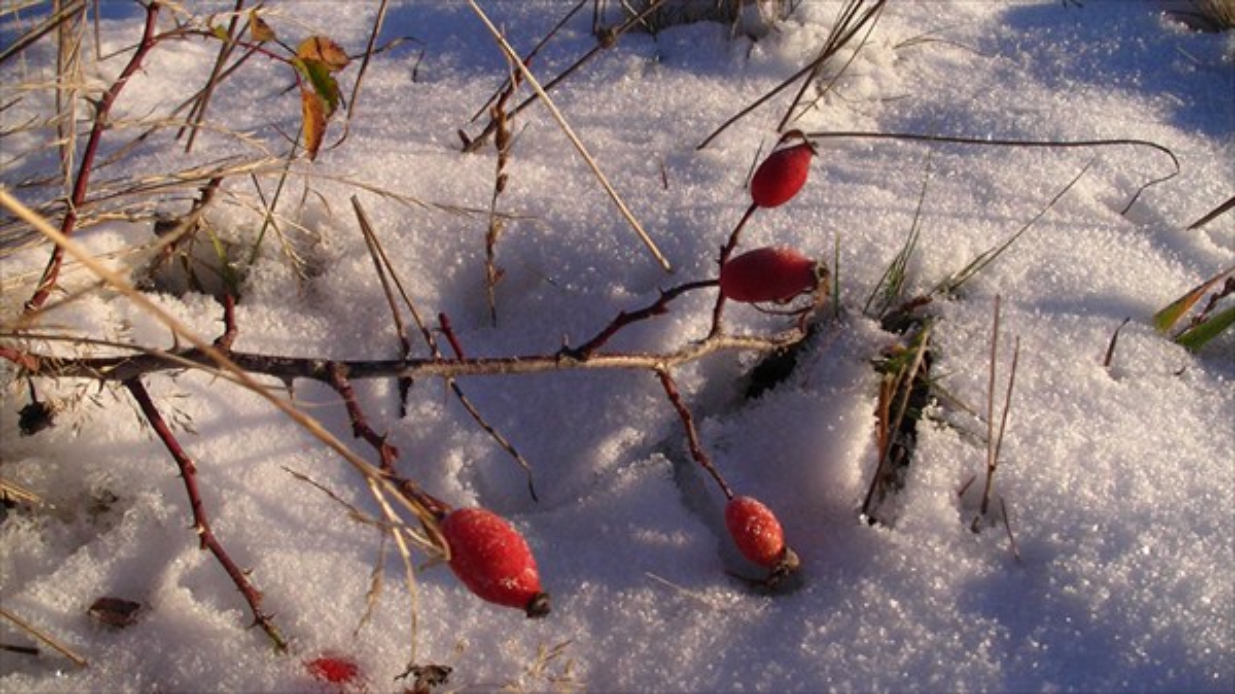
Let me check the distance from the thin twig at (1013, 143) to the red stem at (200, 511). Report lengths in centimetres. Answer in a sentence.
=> The Euclidean distance from the thin twig at (1013, 143) to the red stem at (200, 511) measures 15.8 cm.
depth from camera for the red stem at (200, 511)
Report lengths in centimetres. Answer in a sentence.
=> The scene depth at the red stem at (200, 511) is 22.8 cm.
